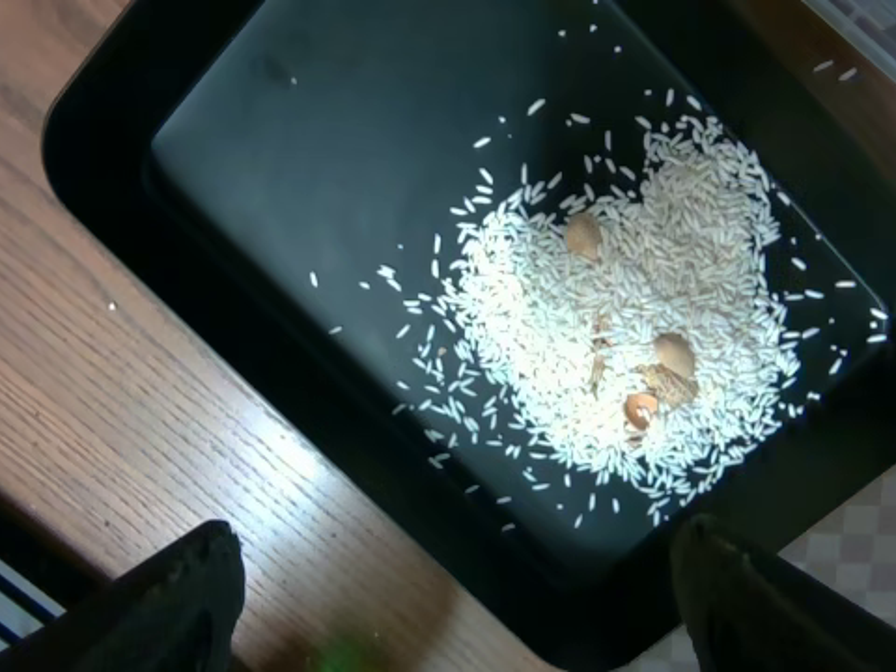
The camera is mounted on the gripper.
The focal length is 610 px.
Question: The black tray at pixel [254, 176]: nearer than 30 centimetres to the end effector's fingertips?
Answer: yes

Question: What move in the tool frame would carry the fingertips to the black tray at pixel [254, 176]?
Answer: 7.4 centimetres to the left; 2.6 centimetres up; 16.1 centimetres forward

